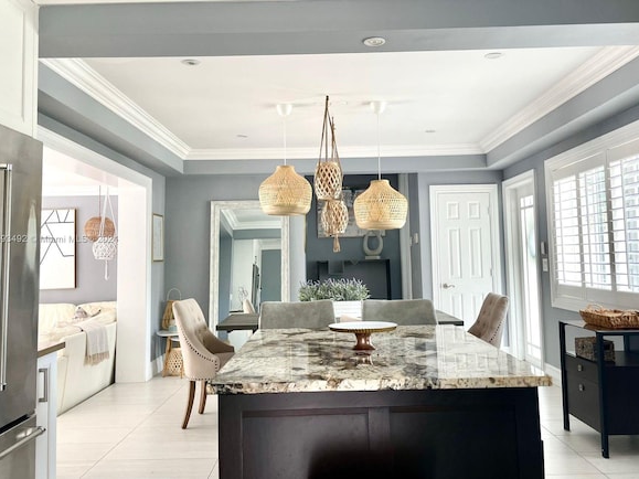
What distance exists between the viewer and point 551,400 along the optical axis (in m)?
4.03

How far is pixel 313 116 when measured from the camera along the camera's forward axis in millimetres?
4307

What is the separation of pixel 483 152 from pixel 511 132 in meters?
0.77

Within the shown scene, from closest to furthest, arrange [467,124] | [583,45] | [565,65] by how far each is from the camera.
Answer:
[583,45] < [565,65] < [467,124]

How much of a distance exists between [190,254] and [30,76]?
152 inches

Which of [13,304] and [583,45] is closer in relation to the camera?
[13,304]

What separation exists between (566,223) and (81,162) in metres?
4.25

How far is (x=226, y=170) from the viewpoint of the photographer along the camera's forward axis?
18.7 feet

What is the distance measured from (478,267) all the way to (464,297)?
0.40 m

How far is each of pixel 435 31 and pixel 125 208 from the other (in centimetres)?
404

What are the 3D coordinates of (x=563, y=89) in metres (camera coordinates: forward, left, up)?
(3.64, -1.90, 1.16)

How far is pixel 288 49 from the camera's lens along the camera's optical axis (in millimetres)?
2385

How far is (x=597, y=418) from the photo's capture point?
2976mm

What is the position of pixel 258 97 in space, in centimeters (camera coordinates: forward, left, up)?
(383, 49, 115)

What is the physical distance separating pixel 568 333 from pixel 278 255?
3321 mm

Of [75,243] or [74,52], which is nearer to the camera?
[74,52]

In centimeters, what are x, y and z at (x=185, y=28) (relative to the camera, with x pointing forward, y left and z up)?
(222, 62, 98)

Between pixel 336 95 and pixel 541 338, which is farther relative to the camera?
pixel 541 338

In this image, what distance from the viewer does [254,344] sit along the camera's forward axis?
2.34 meters

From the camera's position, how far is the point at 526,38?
2.31 m

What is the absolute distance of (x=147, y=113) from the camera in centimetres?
423

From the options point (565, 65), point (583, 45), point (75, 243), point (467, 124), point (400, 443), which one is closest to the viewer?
point (400, 443)

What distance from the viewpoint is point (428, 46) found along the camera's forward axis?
2396 millimetres
